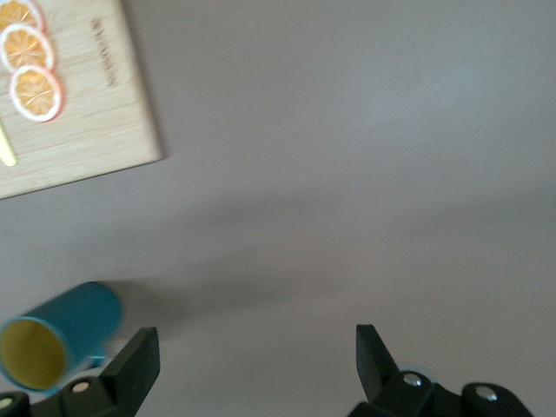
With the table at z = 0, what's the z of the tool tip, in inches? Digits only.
8.7
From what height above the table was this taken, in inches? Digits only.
14.6
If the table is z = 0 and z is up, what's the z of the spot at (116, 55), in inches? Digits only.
0.6
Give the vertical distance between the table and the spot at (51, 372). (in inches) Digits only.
2.9
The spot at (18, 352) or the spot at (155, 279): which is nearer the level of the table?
spot at (155, 279)
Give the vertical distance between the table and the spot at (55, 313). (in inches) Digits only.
3.3
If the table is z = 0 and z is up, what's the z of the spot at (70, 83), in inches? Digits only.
0.7
